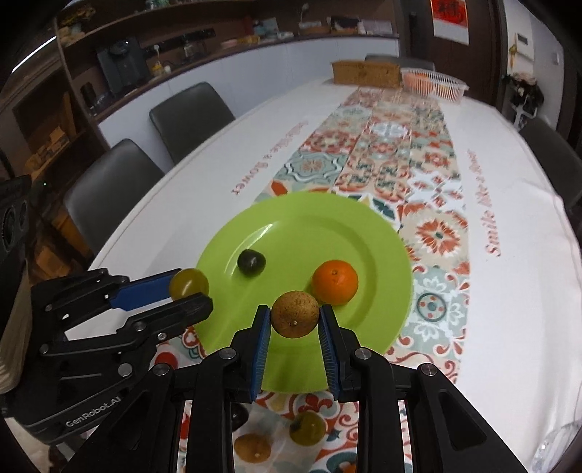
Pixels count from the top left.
How far back from the lens is the surface at (160, 394)? (Unit: mm) 52 mm
How far back from the lens is the surface at (256, 92)? (Unit: mm) 1183 mm
How far back from the lens is the surface at (422, 87)? (Unit: mm) 527 mm
How far back from the lens is the surface at (364, 271)? (Unit: mm) 207 mm
